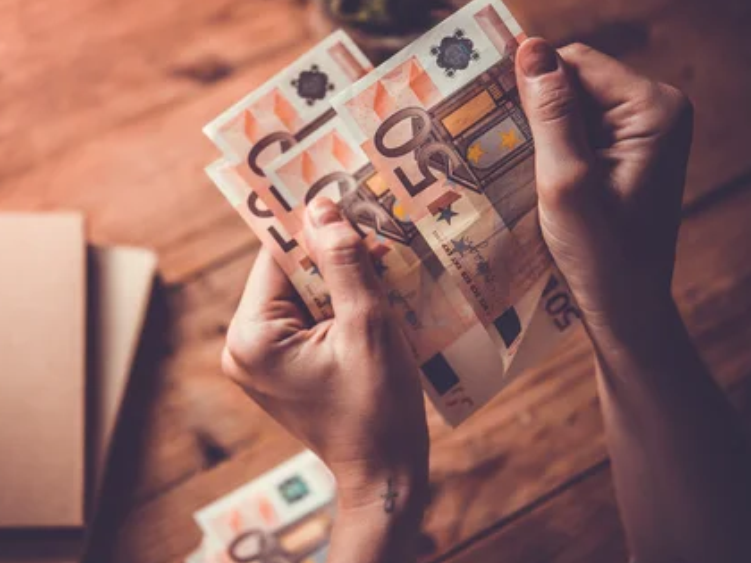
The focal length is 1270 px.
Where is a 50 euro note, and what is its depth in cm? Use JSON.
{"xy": [462, 159], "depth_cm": 44.7}
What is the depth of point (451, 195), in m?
0.45
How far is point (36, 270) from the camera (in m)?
0.50
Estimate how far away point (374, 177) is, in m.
0.46
